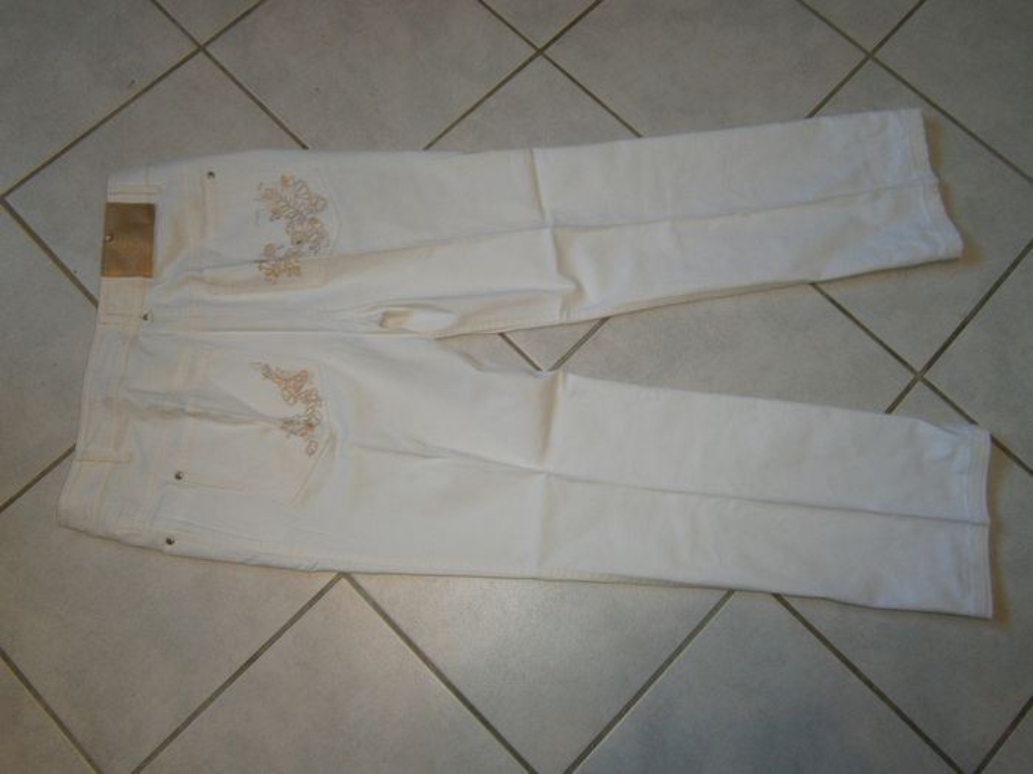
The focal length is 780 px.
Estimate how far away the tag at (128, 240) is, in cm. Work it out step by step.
Edge pixels: (128, 202), (128, 278)
Actual size: about 8.9 cm
Apparent size = 278 - 202 = 76 px
Depth = focal length * actual size / apparent size = 780 * 8.9 / 76 = 91.3 cm
